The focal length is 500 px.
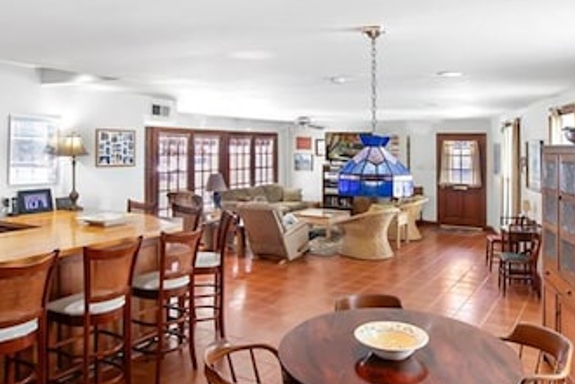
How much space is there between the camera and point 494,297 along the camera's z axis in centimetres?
544

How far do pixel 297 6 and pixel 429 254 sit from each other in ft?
20.4

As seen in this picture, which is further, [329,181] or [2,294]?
[329,181]

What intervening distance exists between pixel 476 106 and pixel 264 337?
4.93 m

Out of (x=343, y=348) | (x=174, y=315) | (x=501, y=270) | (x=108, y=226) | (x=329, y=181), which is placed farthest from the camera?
(x=329, y=181)

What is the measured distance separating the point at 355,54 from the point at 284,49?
526 mm

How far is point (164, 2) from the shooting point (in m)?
2.44

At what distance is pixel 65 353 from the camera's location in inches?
127

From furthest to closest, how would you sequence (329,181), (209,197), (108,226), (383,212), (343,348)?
1. (329,181)
2. (209,197)
3. (383,212)
4. (108,226)
5. (343,348)

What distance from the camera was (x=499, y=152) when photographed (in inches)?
353

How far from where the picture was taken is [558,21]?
250cm

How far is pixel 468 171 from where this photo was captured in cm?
1042

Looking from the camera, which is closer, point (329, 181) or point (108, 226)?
point (108, 226)

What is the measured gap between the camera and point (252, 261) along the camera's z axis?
745cm

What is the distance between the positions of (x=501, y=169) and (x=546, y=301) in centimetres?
545

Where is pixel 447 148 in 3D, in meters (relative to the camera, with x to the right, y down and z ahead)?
(3.51, -0.95, 10.66)

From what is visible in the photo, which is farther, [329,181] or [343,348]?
[329,181]

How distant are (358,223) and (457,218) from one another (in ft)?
13.3

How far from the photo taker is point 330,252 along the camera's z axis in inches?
314

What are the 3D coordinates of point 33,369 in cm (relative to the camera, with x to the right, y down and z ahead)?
(-154, 108, 317)

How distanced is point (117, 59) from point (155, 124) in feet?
13.6

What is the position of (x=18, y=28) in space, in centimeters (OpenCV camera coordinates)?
(-160, -98, 311)

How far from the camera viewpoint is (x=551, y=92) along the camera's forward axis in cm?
546
